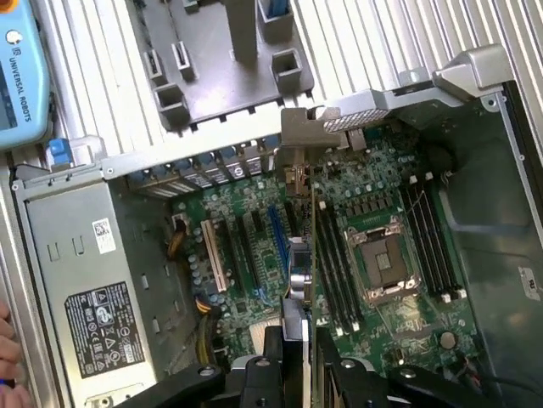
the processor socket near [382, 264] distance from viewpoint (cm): 40.7
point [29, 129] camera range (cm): 39.9
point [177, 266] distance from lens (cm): 38.6
